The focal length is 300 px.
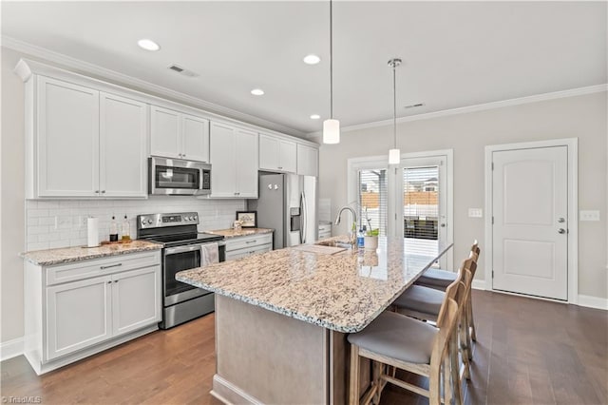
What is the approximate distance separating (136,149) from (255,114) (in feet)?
6.95

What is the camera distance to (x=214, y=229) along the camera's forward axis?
4.35 metres

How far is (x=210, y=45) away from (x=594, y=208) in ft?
15.5

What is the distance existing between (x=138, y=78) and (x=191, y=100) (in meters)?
0.76

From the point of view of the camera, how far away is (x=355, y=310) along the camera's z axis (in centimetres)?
126

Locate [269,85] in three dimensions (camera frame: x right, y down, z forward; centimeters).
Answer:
(-41, -139, 356)

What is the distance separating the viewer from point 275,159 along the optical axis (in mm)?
4938

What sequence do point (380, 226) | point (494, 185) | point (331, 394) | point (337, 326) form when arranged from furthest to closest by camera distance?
point (380, 226) → point (494, 185) → point (331, 394) → point (337, 326)

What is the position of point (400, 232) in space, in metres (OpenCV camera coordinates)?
(1.60, 0.50, 4.99)

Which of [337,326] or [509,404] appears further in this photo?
[509,404]

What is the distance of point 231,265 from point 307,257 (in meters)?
0.62

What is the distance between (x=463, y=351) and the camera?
240 cm

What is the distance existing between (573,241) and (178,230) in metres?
4.97

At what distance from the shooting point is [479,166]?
14.3ft

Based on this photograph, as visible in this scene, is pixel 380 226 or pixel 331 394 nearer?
pixel 331 394

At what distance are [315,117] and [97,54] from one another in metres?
3.00

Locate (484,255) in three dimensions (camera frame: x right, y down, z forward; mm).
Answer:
(2600, 758, 4328)

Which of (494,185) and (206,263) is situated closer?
(206,263)

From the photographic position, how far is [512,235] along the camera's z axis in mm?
4145

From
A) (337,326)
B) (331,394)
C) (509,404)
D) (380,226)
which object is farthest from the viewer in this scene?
(380,226)

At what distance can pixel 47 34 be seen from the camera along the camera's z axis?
8.13ft

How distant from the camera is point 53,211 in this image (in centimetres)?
280

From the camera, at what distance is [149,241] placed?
10.7ft
